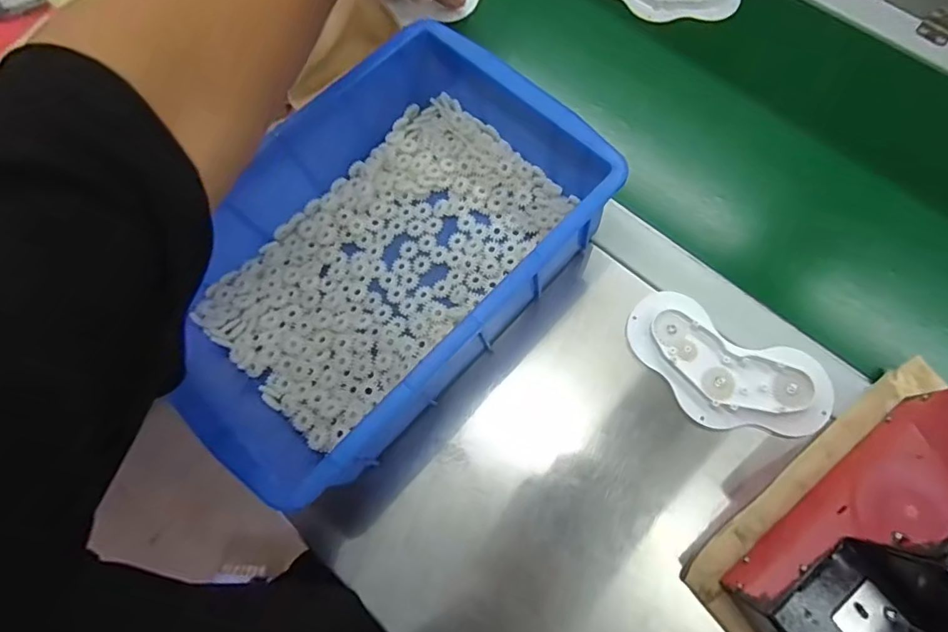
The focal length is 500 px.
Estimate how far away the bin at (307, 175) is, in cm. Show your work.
Edges: (549, 94), (204, 446)
Physical size ≈ 35.8 cm
Size in the image = sqrt((549 - 204)^2 + (446 - 94)^2) = 493 px
Distance from the camera = focal length * physical size / size in the image = 500 * 35.8 / 493 = 36.3 cm
